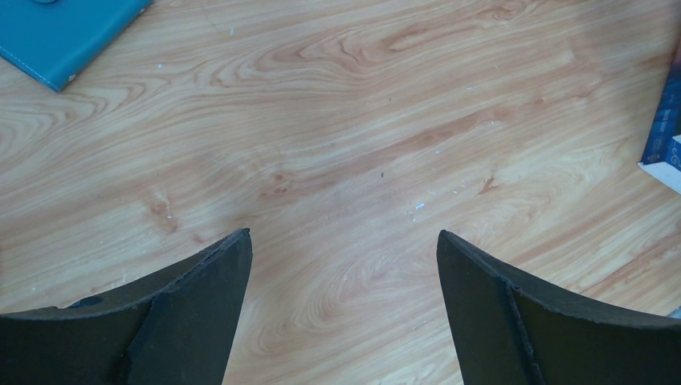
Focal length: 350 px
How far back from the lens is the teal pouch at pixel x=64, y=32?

0.242 m

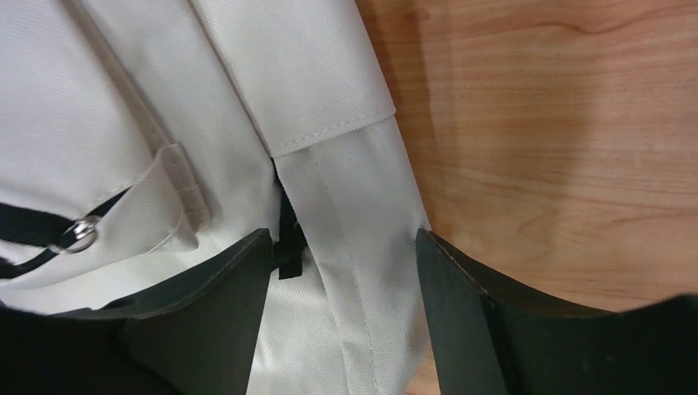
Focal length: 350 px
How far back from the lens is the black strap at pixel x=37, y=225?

0.119 m

